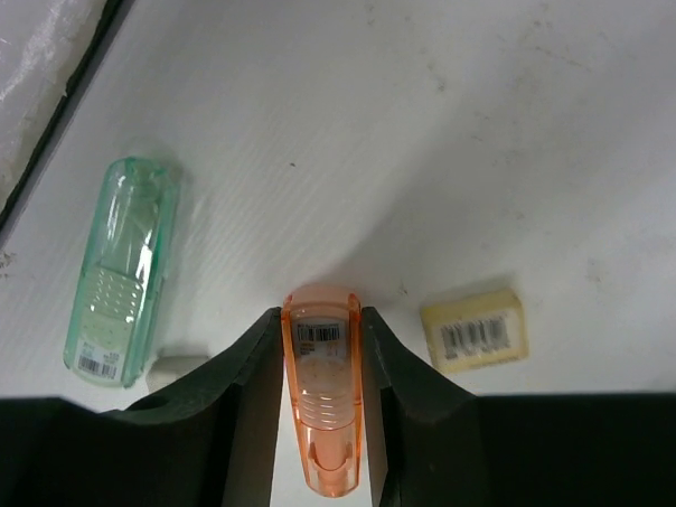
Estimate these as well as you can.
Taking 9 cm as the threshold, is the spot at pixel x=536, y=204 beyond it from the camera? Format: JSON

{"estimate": true}

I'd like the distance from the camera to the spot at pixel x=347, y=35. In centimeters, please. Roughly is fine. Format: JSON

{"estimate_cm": 12}

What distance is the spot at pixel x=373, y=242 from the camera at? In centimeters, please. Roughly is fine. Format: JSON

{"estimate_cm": 14}

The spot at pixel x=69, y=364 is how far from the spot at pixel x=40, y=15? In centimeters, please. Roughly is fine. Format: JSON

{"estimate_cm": 11}

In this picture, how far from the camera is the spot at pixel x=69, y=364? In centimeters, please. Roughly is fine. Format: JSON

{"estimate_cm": 15}

